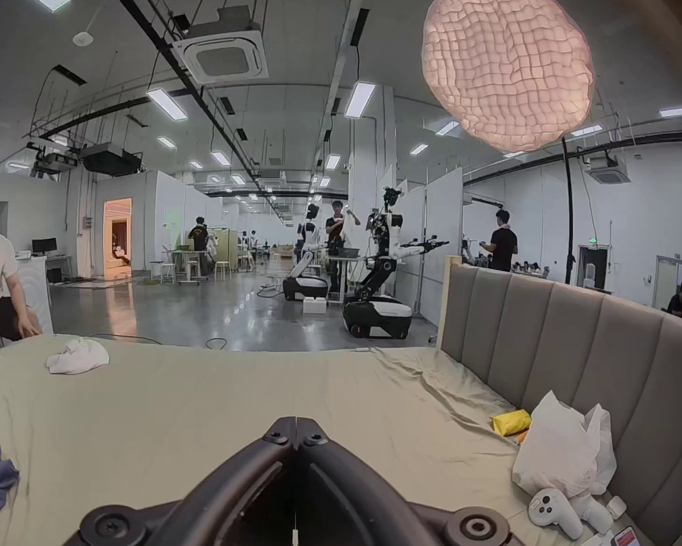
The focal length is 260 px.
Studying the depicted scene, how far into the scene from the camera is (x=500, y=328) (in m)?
0.700

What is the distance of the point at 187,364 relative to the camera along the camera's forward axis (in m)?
0.728

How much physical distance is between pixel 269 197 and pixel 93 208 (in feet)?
16.687

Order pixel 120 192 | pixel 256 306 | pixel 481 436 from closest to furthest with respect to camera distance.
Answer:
pixel 481 436 < pixel 256 306 < pixel 120 192

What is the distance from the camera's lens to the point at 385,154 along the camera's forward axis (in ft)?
19.164

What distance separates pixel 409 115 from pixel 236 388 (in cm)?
727.4

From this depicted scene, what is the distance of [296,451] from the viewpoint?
79 millimetres

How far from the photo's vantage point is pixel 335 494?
0.057m

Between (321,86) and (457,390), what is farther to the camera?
(321,86)

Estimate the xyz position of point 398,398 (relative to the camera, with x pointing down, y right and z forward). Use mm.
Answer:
(331, 163, 650)

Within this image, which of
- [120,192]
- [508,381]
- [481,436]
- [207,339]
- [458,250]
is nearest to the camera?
[481,436]

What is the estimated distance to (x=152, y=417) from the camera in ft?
1.433

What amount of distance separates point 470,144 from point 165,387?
8.424 m

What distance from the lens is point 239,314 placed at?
3.107 m

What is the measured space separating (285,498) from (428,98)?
7.445m

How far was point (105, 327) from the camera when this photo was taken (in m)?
2.084

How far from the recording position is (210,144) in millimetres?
6140

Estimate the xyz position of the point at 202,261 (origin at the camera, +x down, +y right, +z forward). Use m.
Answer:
(-0.337, -3.240, 5.660)

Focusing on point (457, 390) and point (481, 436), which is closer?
point (481, 436)

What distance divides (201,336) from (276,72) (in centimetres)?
559.1

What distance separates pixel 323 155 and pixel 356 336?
5.850 metres

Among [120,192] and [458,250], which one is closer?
[458,250]

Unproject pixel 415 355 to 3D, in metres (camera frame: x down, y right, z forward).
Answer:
(0.303, 0.290, 0.949)
